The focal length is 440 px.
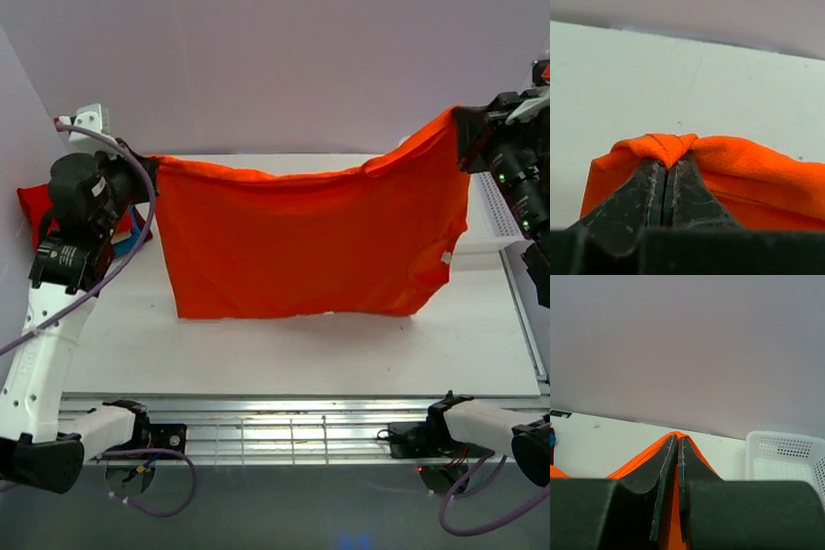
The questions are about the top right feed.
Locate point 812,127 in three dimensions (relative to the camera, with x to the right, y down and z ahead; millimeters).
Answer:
(213, -17, 739)

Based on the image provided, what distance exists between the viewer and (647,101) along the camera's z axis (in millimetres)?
655

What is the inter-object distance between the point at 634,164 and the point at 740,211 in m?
0.048

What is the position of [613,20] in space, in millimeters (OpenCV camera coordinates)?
(-120, -191, 696)

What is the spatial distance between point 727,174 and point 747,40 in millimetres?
653

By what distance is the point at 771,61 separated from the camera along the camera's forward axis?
2.586ft

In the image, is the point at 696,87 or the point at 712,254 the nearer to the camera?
the point at 712,254

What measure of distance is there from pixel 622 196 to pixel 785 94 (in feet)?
2.261

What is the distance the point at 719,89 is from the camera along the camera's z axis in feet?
2.337

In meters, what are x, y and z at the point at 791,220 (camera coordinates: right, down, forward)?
(0.039, 0.031, 0.166)

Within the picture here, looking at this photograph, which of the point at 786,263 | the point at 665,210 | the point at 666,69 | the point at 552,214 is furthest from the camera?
the point at 666,69

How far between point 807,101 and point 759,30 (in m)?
0.154

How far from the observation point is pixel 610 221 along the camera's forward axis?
0.086 m

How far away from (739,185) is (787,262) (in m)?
0.127

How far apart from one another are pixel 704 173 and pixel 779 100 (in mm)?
616

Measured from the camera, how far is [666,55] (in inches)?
27.98

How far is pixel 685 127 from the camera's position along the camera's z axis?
653 mm

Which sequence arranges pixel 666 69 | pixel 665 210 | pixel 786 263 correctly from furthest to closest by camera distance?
pixel 666 69
pixel 665 210
pixel 786 263

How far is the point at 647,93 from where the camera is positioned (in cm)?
66.0

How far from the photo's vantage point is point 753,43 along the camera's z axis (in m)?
0.788

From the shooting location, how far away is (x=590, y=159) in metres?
0.579

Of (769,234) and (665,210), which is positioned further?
(665,210)

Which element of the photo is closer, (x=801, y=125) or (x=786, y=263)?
(x=786, y=263)
